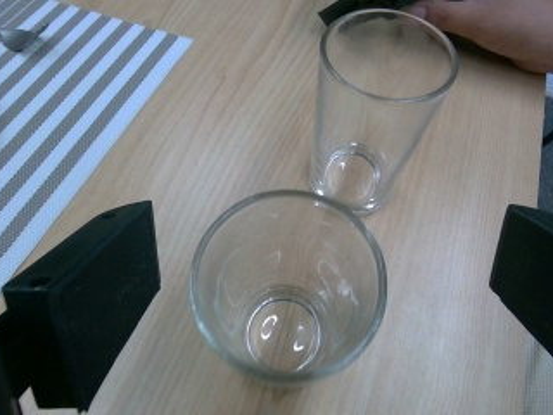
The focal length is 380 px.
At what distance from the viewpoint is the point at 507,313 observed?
0.724ft

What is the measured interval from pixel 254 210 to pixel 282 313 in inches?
4.17

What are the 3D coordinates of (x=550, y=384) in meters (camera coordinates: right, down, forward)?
(0.154, 0.100, 0.203)

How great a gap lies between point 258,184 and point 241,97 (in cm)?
8.2

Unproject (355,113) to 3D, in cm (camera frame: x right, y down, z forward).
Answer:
(3.5, -4.2, 16.7)

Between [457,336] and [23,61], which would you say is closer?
[457,336]

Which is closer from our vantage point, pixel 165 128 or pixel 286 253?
pixel 286 253

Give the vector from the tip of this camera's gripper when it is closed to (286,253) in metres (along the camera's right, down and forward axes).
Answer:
(-0.009, 0.013, 0.055)

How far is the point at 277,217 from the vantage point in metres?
0.141

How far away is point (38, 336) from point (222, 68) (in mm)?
291

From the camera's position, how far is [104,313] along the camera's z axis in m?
0.073

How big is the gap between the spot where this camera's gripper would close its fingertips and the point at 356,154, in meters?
0.090

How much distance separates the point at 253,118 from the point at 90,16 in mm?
194

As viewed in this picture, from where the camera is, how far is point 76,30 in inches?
13.35

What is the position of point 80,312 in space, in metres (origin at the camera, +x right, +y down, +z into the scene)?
(-0.034, 0.018, 0.067)

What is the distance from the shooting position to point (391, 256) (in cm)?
23.8

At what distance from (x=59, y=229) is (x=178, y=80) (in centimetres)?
14.7

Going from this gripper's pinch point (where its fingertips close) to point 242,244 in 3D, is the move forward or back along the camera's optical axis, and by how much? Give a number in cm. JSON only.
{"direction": "forward", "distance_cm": 3.3}

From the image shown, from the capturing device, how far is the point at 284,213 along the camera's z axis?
0.458 ft

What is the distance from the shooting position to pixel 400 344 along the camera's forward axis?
0.213 m

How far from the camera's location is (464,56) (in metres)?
0.327

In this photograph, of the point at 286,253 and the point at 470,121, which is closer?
the point at 286,253

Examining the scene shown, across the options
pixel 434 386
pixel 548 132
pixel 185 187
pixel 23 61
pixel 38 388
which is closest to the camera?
pixel 38 388

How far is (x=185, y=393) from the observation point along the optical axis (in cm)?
20.2

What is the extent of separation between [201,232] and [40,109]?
16.8 cm

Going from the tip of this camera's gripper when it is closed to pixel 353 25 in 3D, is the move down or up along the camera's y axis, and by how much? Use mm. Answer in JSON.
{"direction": "up", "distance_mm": 100}

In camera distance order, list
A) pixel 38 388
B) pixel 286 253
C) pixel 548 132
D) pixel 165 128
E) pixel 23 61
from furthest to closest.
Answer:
pixel 548 132 → pixel 23 61 → pixel 165 128 → pixel 286 253 → pixel 38 388
